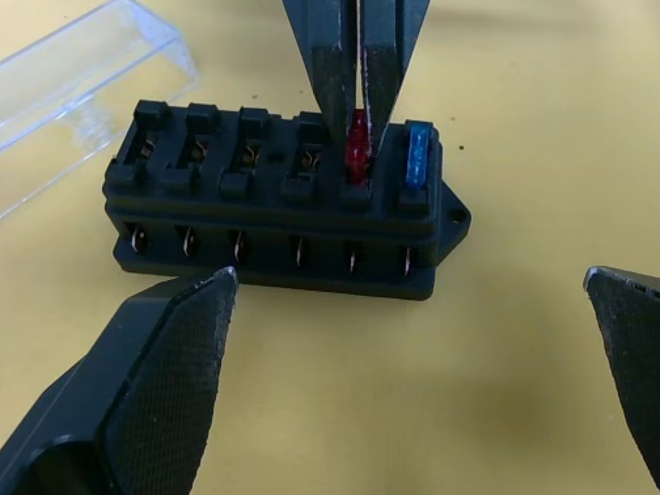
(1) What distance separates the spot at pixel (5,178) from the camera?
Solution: 17.4 cm.
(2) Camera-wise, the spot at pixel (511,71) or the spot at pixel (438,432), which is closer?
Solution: The spot at pixel (438,432).
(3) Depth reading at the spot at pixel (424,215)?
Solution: 12.6 cm.
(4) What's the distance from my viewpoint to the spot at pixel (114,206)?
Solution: 14.1 cm.
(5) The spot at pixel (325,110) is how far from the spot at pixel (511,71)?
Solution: 10.0 cm.
